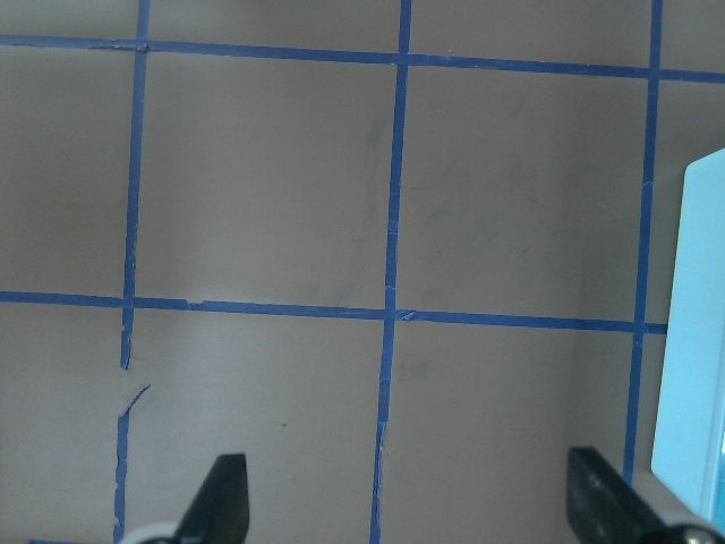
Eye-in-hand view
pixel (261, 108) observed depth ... 19.2 inches.
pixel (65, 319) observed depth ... 19.4 inches.
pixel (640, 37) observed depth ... 19.3 inches.
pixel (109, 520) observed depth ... 19.7 inches.
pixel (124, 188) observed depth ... 19.3 inches.
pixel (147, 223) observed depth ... 19.3 inches.
